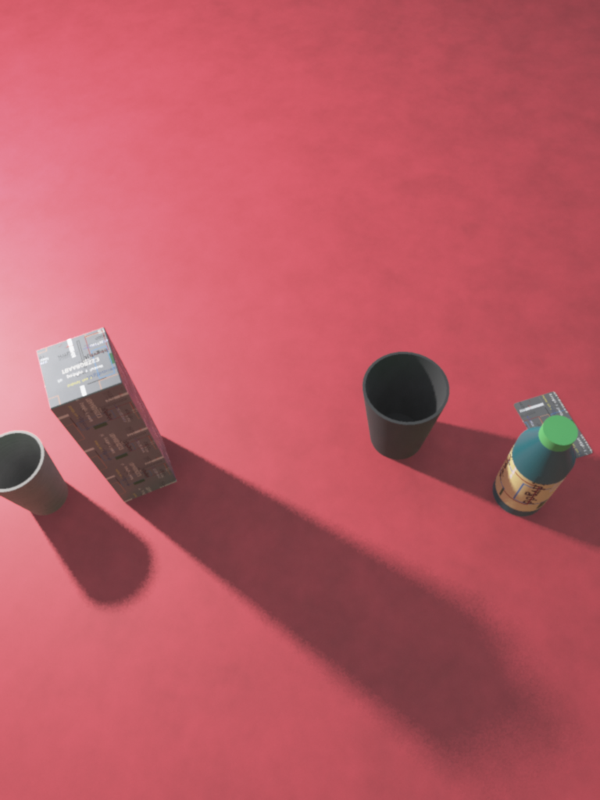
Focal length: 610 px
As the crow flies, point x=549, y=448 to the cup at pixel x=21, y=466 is 54 centimeters.
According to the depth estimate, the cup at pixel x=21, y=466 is 67 centimeters from the camera.
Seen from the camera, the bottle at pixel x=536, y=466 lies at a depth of 56 centimeters.
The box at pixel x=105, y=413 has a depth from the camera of 54 centimeters.
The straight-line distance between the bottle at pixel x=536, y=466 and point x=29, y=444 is 51 centimeters.
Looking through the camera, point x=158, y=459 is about 63 centimeters away.
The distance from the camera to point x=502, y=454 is 69 centimeters.
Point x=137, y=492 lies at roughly 67 centimeters from the camera.
